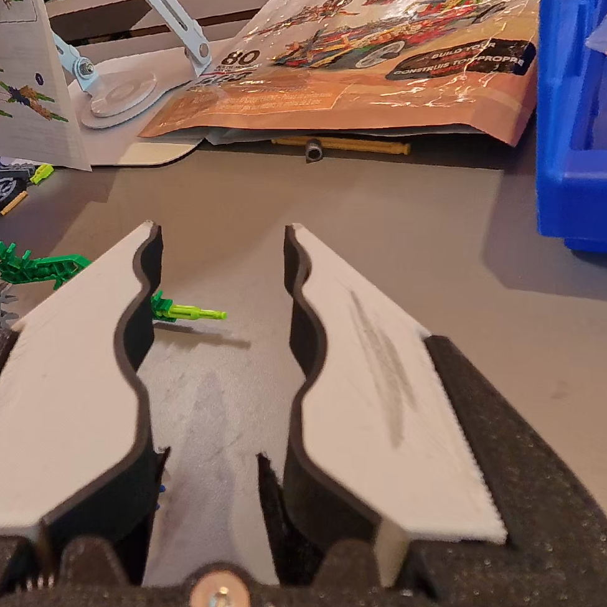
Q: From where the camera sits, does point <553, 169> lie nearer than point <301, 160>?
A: Yes
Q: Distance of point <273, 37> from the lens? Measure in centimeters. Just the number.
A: 39.7
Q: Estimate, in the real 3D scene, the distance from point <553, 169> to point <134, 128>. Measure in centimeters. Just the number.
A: 31.0
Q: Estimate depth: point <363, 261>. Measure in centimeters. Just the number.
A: 23.1
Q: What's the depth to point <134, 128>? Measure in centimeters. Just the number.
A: 37.1
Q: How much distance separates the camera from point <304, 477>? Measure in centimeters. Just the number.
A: 7.5
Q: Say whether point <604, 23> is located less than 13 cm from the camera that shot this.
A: No
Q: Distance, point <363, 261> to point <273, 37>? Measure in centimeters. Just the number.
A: 26.4
